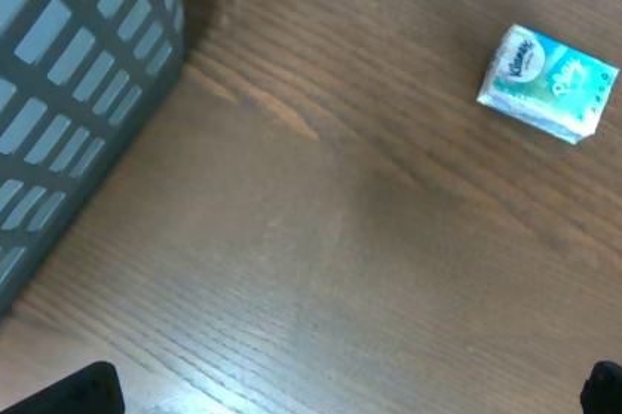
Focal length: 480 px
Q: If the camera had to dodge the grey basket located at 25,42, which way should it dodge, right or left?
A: right
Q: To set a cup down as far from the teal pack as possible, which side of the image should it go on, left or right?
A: left
